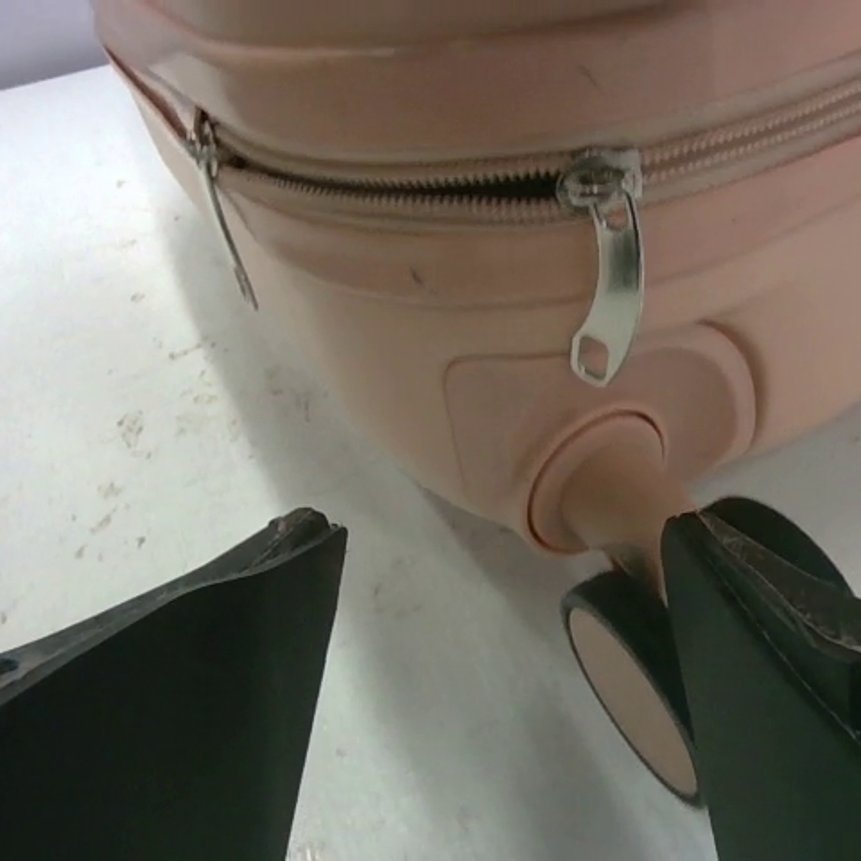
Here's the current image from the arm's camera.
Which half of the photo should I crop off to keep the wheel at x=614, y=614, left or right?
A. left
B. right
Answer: A
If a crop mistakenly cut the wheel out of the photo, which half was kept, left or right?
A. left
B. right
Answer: A
